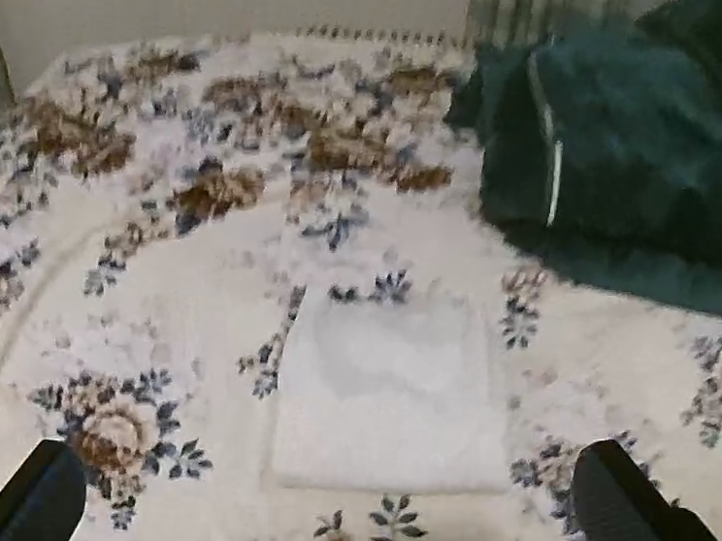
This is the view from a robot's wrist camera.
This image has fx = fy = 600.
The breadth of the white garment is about 21.0 centimeters.
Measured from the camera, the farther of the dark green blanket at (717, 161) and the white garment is the dark green blanket.
